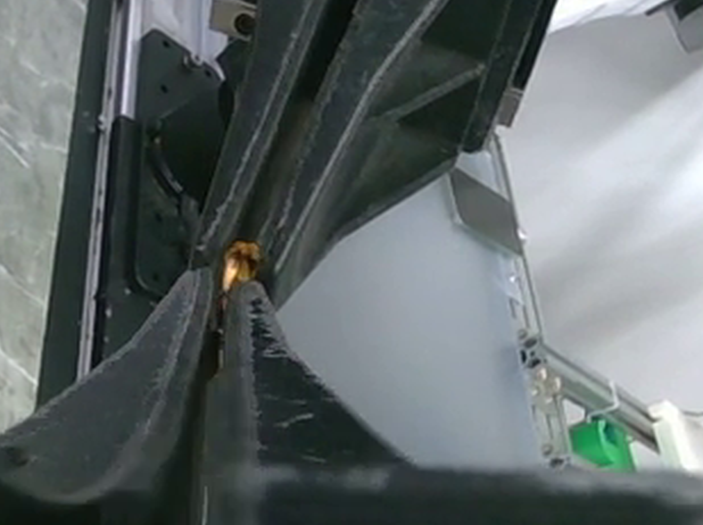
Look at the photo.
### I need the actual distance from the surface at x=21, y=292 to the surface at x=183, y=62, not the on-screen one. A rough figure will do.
9 inches

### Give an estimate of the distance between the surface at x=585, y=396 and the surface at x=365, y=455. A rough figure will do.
35 inches

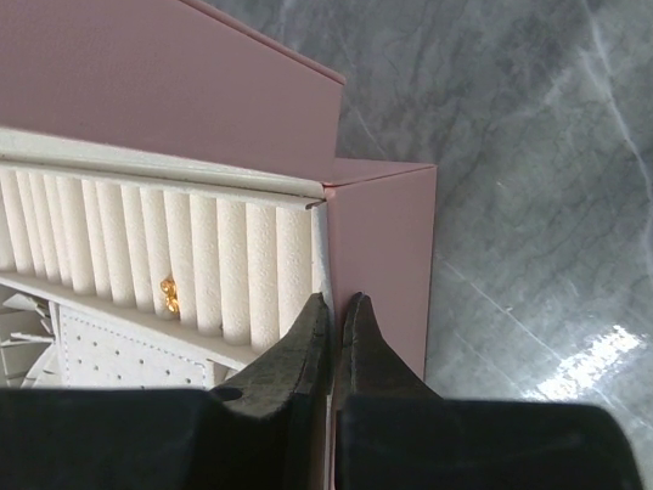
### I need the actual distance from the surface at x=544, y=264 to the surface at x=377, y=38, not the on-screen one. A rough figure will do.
4 inches

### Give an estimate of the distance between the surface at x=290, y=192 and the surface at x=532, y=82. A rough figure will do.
4 inches

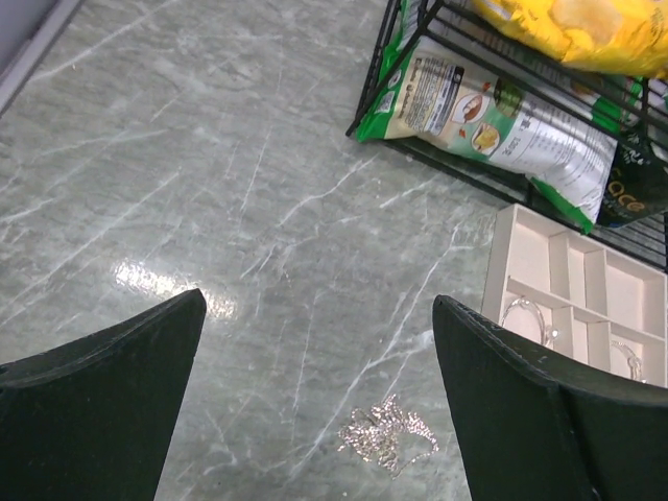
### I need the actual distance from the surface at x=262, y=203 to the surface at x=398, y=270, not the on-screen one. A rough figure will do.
6 inches

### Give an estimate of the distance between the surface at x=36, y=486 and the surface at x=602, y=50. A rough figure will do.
14 inches

